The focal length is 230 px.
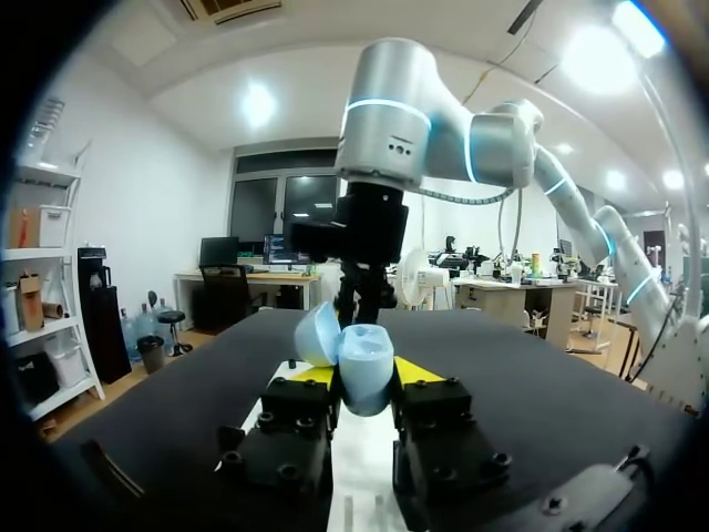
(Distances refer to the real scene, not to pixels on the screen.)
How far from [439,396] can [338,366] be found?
5.5 cm

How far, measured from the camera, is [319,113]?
81.08 inches

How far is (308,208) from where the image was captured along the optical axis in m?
2.77

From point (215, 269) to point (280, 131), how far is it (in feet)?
6.00

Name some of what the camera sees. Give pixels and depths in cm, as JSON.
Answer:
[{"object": "earbud case", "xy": [363, 374], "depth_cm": 10.4}]

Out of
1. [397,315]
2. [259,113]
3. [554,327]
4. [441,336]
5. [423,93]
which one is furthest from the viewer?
[259,113]

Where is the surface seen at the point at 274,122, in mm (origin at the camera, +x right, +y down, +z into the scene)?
(-1025, -1677, 2102)

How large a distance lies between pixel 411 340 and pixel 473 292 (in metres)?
1.28

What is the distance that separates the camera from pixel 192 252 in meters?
2.15

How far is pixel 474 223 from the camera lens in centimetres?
256.0

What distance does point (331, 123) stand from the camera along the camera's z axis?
2272mm

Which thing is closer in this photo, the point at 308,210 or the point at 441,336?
the point at 441,336

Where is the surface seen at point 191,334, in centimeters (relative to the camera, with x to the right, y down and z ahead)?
(-187.6, 68.3, 193.6)

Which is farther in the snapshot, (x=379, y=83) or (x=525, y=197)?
(x=525, y=197)

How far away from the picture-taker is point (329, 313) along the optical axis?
12.4 centimetres

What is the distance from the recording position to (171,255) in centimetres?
182.0

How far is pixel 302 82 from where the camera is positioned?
4.994 feet

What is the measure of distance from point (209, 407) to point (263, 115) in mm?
2696
